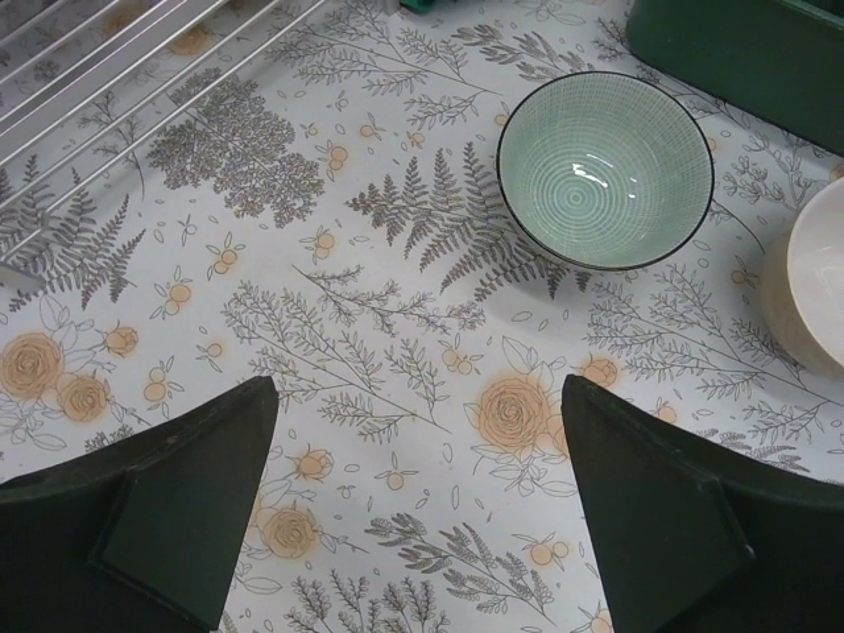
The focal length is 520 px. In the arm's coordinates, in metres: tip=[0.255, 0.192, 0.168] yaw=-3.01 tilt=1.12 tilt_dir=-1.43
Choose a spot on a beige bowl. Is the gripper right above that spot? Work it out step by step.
Beige bowl: at (819, 296)
Going straight down, the gripper lands at: (427, 420)
Offset right in the image ≈ 0.231 m
Offset up in the image ≈ 0.071 m
Image right, in the arm's axes = (cos(yaw), sin(yaw)) = (cos(-3.01), sin(-3.01)) = (-0.991, -0.131)
Image up, in the arm's axes = (-sin(yaw), cos(yaw)) = (0.131, -0.991)
Move = offset right * image right + offset up * image up = 0.231 * (-0.991, -0.131) + 0.071 * (0.131, -0.991) = (-0.220, -0.101) m
New position = tip + move = (0.255, 0.192) + (-0.220, -0.101) = (0.035, 0.091) m
Length of the move = sqrt((-0.220)^2 + (-0.101)^2) = 0.242 m
Lined up (within 0.02 m)? 0.242 >= 0.02, so no
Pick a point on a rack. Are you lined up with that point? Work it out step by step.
Rack: at (30, 119)
Going straight down, the gripper lands at: (427, 420)
Offset right in the image ≈ -0.194 m
Offset up in the image ≈ 0.140 m
Image right, in the arm's axes = (cos(yaw), sin(yaw)) = (cos(-3.01), sin(-3.01)) = (-0.991, -0.131)
Image up, in the arm's axes = (-sin(yaw), cos(yaw)) = (0.131, -0.991)
Move = offset right * image right + offset up * image up = -0.194 * (-0.991, -0.131) + 0.140 * (0.131, -0.991) = (0.211, -0.113) m
New position = tip + move = (0.255, 0.192) + (0.211, -0.113) = (0.466, 0.079) m
Length of the move = sqrt(0.211^2 + (-0.113)^2) = 0.239 m
Lined up (within 0.02 m)? 0.239 >= 0.02, so no
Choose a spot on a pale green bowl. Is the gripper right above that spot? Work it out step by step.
Pale green bowl: at (608, 174)
Going straight down, the gripper lands at: (427, 420)
Offset right in the image ≈ 0.109 m
Offset up in the image ≈ 0.142 m
Image right, in the arm's axes = (cos(yaw), sin(yaw)) = (cos(-3.01), sin(-3.01)) = (-0.991, -0.131)
Image up, in the arm's axes = (-sin(yaw), cos(yaw)) = (0.131, -0.991)
Move = offset right * image right + offset up * image up = 0.109 * (-0.991, -0.131) + 0.142 * (0.131, -0.991) = (-0.089, -0.155) m
New position = tip + move = (0.255, 0.192) + (-0.089, -0.155) = (0.166, 0.037) m
Length of the move = sqrt((-0.089)^2 + (-0.155)^2) = 0.179 m
Lined up (within 0.02 m)? 0.179 >= 0.02, so no
